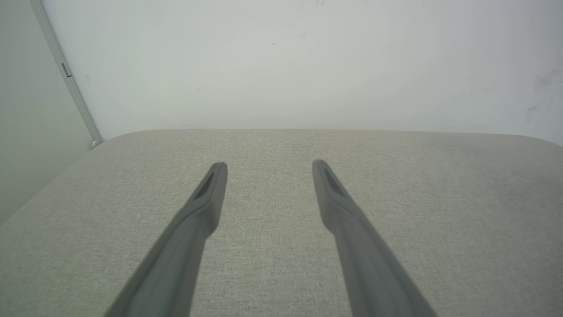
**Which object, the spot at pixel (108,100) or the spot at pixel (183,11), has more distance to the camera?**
It's the spot at pixel (108,100).

